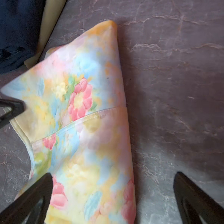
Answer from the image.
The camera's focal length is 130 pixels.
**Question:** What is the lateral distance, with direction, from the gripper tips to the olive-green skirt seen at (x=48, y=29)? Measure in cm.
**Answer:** 14.2 cm to the left, more or less.

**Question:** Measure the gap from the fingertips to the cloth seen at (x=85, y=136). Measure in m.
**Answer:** About 0.053 m.

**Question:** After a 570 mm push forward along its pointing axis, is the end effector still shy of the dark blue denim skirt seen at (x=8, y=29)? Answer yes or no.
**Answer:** No

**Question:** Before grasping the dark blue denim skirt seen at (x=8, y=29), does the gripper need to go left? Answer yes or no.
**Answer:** Yes

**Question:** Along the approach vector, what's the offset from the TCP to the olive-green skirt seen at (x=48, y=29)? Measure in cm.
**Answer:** Roughly 26.1 cm ahead of the tips.

